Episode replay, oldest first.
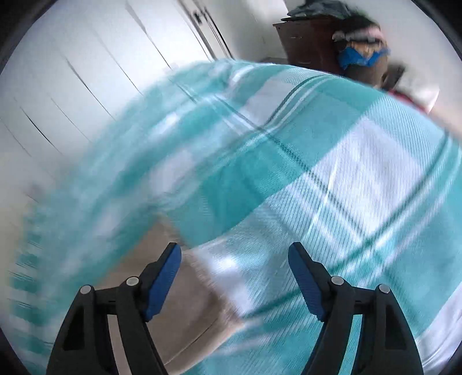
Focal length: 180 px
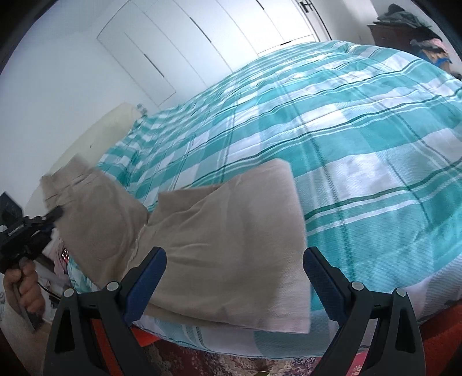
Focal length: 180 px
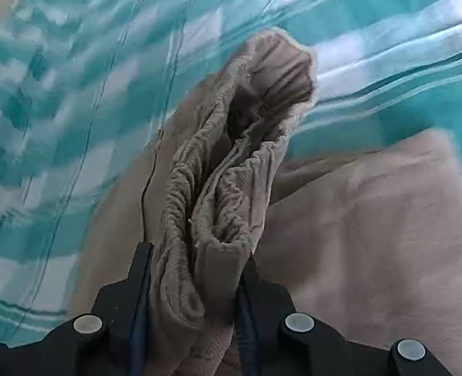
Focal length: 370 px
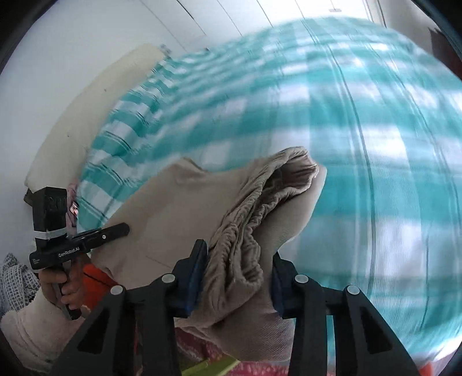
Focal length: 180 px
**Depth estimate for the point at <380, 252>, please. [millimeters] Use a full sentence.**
The point at <380, 252> has a depth from the camera of 141 mm.

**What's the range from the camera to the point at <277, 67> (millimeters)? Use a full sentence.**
In this image, the depth of the point at <277, 67> is roughly 452 mm.

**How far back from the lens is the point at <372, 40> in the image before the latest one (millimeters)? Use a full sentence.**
The point at <372, 40> in the image before the latest one is at a depth of 305 mm.

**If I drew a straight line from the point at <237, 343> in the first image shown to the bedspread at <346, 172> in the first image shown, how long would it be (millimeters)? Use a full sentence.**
From the point at <237, 343> in the first image shown to the bedspread at <346, 172> in the first image shown it is 144 mm.

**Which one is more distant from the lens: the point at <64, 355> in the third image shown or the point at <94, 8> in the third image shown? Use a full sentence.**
Looking at the point at <64, 355> in the third image shown and the point at <94, 8> in the third image shown, the one further back is the point at <94, 8> in the third image shown.

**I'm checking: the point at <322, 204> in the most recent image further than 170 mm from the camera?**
Yes.

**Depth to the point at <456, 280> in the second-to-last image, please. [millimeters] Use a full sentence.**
From the lens, the point at <456, 280> in the second-to-last image is about 162 mm away.

